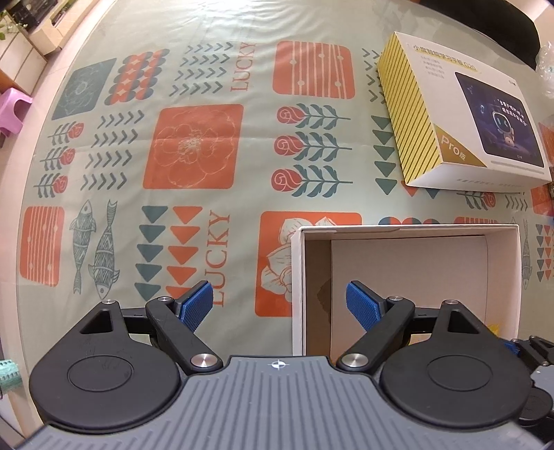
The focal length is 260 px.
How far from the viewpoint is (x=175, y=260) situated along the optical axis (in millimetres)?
237

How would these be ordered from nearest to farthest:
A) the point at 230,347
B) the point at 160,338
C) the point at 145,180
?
the point at 160,338, the point at 230,347, the point at 145,180

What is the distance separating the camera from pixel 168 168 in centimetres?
25.2

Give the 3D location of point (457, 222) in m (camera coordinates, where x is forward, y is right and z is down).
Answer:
(0.260, 0.216, 0.000)

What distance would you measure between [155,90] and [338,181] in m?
0.25

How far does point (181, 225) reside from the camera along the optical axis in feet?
0.80

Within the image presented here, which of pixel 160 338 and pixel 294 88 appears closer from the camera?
pixel 160 338

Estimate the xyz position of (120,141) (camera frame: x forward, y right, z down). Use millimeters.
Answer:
(255, -191, -97)

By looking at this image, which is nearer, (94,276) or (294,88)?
(94,276)

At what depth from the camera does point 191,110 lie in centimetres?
26.5

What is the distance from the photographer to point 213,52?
281 millimetres

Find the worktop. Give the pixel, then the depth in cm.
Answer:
(215,87), 27.1 cm

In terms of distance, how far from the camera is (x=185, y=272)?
23.6cm

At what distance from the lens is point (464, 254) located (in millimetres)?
244

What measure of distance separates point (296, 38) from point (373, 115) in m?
0.16

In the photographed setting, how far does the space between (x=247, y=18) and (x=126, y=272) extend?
38.1 centimetres

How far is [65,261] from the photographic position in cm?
22.7

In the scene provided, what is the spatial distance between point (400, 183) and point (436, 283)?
118 millimetres
